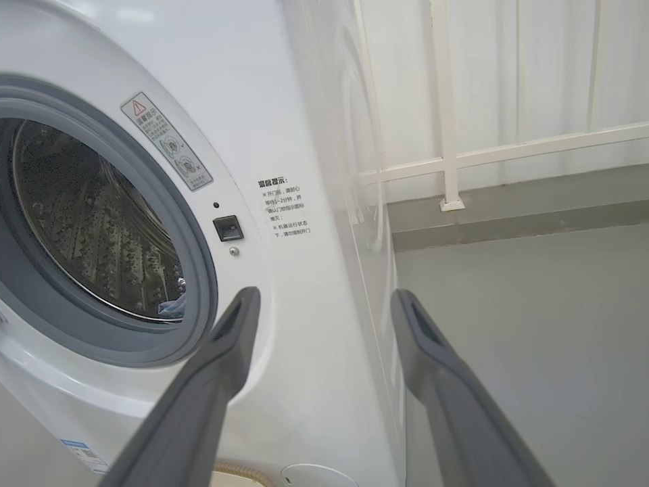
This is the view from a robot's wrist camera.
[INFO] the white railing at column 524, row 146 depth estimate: 90 cm
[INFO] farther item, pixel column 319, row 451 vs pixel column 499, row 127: pixel column 499, row 127
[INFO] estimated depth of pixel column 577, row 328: 65 cm
